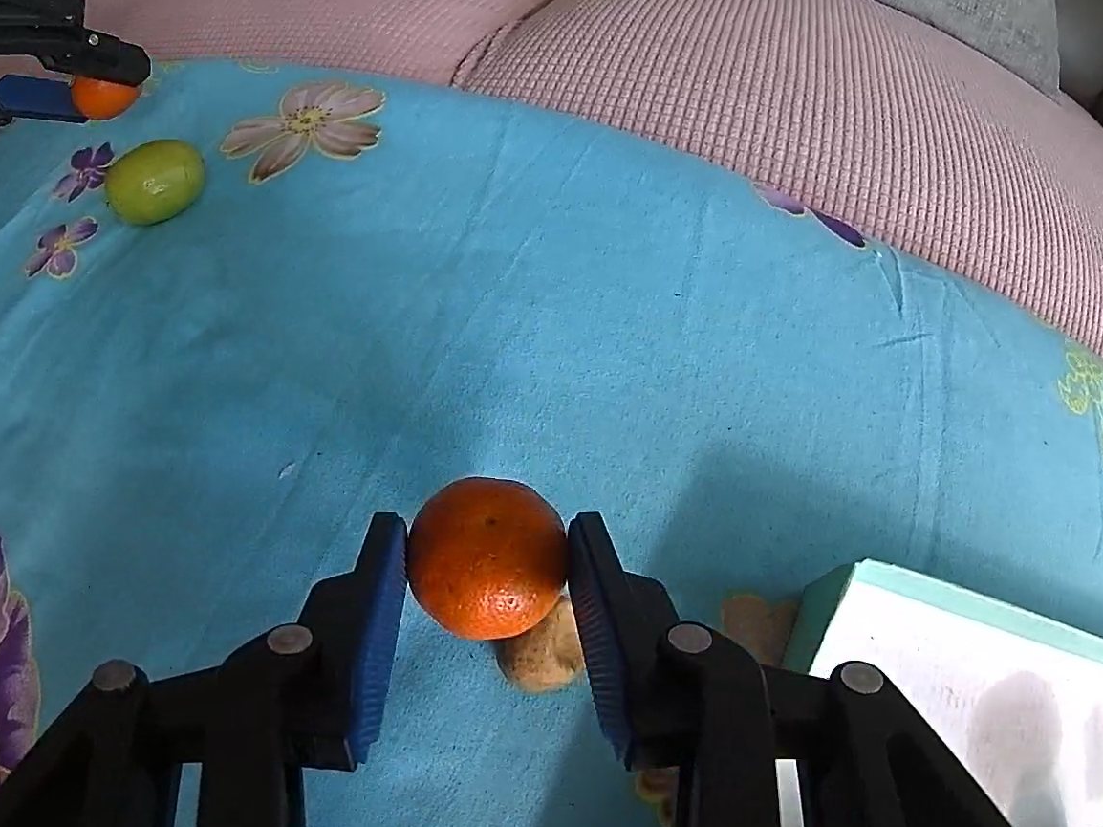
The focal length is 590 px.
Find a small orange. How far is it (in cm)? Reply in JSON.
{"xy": [486, 560], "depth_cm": 11.2}
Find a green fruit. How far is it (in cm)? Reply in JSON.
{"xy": [157, 177], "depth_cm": 22.7}
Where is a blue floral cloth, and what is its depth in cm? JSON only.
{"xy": [77, 440], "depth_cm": 18.1}
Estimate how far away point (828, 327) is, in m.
0.20
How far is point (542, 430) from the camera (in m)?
0.18
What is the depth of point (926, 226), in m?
0.25
